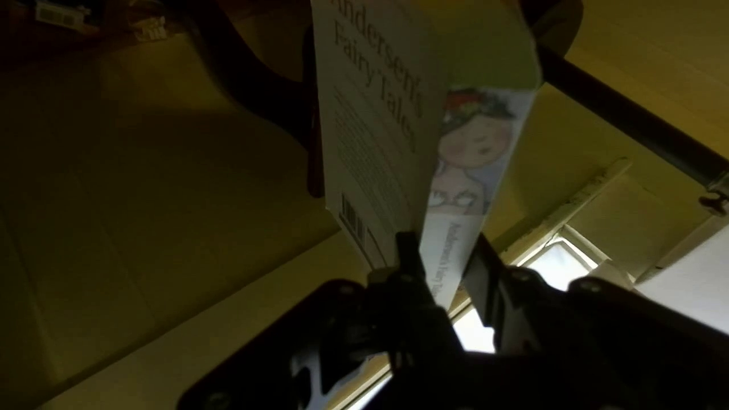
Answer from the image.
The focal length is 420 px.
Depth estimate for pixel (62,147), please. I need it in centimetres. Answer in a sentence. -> The camera is separated from pixel (62,147) by 56.4 cm.
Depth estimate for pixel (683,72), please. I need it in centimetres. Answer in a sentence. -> The camera is separated from pixel (683,72) by 72.3 cm.
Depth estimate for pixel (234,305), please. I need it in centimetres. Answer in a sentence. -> The camera is separated from pixel (234,305) by 44.0 cm.
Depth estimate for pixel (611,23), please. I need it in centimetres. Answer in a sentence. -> The camera is separated from pixel (611,23) by 78.7 cm.
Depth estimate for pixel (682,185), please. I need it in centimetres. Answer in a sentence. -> The camera is separated from pixel (682,185) by 60.8 cm.
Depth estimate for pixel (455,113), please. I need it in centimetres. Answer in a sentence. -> The camera is separated from pixel (455,113) by 11.6 cm.
